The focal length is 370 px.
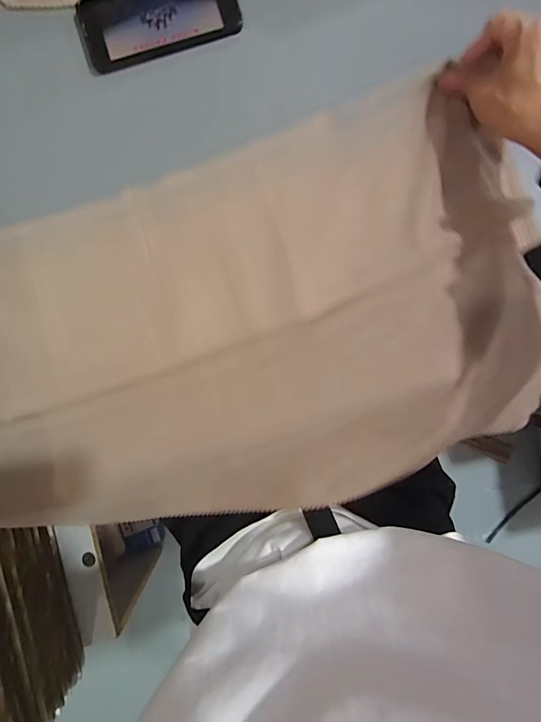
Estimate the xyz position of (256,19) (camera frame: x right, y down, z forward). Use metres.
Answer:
(-0.015, -0.357, 0.365)

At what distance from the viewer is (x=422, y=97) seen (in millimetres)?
372

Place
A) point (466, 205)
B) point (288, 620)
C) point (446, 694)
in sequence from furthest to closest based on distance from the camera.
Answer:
point (466, 205)
point (288, 620)
point (446, 694)

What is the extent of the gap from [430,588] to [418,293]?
270 mm

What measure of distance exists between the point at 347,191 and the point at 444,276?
0.133 meters

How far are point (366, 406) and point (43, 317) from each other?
36.1 cm

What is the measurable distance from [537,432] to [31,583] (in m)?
1.273

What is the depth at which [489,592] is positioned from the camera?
30.0cm

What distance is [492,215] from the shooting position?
0.381 metres

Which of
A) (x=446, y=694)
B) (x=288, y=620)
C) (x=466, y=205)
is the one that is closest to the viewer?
(x=446, y=694)

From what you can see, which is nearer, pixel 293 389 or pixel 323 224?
pixel 323 224

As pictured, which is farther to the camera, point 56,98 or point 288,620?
point 56,98

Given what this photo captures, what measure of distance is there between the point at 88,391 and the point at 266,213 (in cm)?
25.9

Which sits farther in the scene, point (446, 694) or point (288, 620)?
point (288, 620)

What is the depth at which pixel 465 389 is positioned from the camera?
1.280 ft

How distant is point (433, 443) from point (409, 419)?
3.6 cm

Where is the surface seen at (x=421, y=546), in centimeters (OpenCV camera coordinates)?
(14.2, 17.5, 36.3)

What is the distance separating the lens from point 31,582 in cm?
63.7

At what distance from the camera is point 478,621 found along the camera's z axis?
287mm

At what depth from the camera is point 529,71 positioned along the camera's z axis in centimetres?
30.3

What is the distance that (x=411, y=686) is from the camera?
0.831ft

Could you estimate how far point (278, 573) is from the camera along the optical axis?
39.8 centimetres

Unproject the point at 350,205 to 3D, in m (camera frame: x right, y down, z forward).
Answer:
(0.080, -0.159, 0.371)
